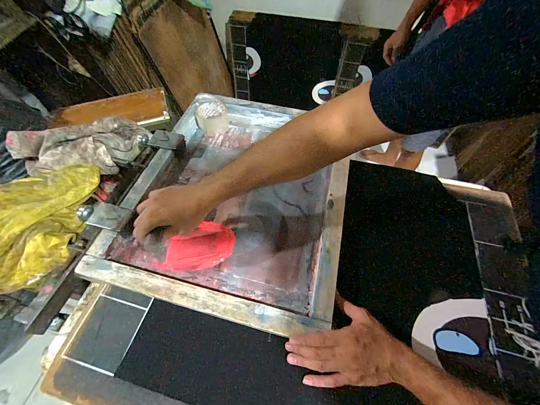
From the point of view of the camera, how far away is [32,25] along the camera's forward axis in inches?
35.46

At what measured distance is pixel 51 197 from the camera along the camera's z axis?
511 mm

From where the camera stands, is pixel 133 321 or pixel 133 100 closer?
pixel 133 321

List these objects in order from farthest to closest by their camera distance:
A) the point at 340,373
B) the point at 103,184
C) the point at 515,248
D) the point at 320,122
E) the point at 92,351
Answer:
the point at 103,184, the point at 515,248, the point at 92,351, the point at 340,373, the point at 320,122

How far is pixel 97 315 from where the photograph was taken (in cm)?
42.0

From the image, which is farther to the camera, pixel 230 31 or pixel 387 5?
pixel 230 31

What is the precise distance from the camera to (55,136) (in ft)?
1.765

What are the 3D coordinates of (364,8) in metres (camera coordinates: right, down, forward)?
(0.504, -1.042, 1.250)

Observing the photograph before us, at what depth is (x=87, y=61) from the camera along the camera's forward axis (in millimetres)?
1096

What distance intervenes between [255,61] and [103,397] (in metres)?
1.716

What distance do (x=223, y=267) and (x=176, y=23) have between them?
1.331 m

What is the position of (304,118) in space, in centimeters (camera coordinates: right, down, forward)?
(4.7, -11.6, 32.3)

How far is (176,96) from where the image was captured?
1409 millimetres

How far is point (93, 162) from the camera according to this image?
56.4cm

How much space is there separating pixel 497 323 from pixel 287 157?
47.8cm

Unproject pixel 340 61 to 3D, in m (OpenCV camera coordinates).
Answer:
(0.427, -0.856, 1.411)

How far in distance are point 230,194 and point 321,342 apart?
270 millimetres

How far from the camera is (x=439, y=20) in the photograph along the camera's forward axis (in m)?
0.717

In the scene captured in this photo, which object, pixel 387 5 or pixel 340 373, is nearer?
pixel 340 373

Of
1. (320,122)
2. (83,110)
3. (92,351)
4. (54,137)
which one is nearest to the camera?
(320,122)

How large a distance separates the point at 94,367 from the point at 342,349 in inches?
15.67

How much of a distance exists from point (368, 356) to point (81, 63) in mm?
1552

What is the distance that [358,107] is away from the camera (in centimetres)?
29.2
